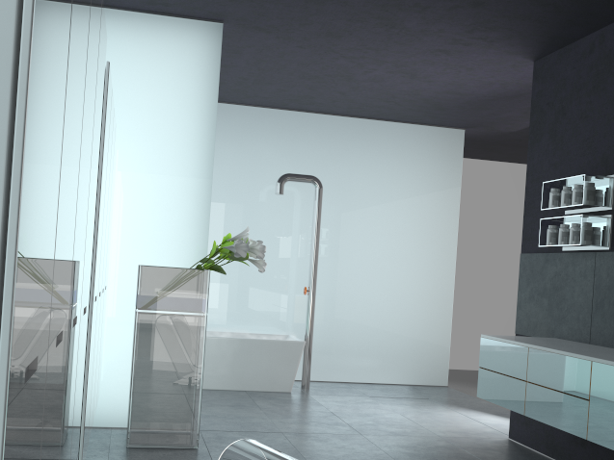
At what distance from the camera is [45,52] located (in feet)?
5.21

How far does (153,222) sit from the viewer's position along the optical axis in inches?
307

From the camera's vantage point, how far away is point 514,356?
6807 mm

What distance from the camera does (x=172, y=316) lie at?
7.02 meters

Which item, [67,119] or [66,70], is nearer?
[66,70]

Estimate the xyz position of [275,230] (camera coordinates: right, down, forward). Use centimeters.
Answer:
(-44, 1, 1191)

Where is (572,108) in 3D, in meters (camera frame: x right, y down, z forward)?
(2.40, -1.10, 7.77)

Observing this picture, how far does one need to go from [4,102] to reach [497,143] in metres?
12.8

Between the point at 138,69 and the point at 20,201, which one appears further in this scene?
the point at 138,69

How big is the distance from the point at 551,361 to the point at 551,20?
2.95m

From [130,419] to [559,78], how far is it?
4.96m

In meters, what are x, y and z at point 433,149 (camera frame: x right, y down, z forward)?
(1.83, -1.16, 12.43)

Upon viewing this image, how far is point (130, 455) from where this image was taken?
21.7ft

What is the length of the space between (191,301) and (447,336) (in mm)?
6184

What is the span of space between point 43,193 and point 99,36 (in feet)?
6.18

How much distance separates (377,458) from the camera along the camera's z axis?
7.09 meters

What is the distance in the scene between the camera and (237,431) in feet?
25.9

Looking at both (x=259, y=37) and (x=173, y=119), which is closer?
(x=173, y=119)

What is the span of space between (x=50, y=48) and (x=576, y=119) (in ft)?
22.0

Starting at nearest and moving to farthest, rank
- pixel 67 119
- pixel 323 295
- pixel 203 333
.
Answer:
pixel 67 119, pixel 203 333, pixel 323 295

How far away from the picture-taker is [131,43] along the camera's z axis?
7824 millimetres

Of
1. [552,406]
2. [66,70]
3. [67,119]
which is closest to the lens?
[66,70]

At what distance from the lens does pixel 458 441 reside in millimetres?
8115
